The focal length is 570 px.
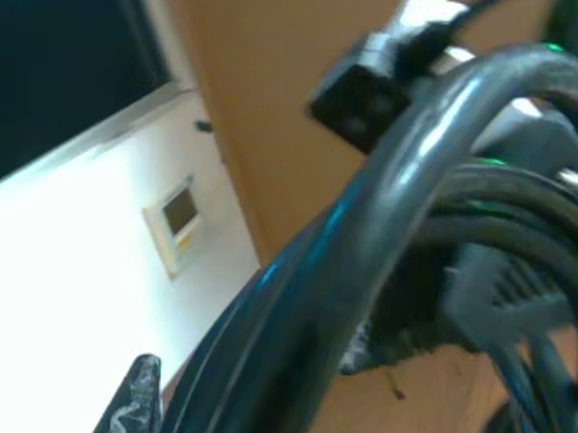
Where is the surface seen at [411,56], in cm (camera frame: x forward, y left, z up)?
(23.1, -4.7, 6.3)

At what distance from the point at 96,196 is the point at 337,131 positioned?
58.1 centimetres

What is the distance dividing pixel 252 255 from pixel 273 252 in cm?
4.1

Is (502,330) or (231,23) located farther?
(231,23)

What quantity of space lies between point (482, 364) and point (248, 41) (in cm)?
58.0

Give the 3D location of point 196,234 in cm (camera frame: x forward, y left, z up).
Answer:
(95.0, 15.8, -3.1)

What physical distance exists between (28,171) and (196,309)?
1.224 feet

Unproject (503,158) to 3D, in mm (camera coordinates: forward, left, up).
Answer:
(196, -67, 19)

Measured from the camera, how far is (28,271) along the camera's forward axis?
65.9 centimetres

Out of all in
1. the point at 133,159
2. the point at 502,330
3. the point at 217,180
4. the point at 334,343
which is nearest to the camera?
the point at 334,343

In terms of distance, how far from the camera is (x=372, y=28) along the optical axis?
83.7 centimetres

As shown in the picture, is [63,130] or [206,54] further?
[206,54]

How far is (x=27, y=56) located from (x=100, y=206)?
23.3cm

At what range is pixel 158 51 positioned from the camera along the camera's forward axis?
3.193 ft

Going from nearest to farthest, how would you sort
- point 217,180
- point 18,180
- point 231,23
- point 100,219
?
point 18,180 < point 100,219 < point 231,23 < point 217,180

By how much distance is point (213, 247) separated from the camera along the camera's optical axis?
39.38 inches

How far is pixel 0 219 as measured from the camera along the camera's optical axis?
0.627 m

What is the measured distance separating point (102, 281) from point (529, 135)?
0.673 meters

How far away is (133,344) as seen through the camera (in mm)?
813

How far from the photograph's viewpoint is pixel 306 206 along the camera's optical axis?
3.388ft

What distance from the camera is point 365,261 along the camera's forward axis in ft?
0.211

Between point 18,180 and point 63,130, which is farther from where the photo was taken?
point 63,130

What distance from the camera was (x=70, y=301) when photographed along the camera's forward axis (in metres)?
0.713
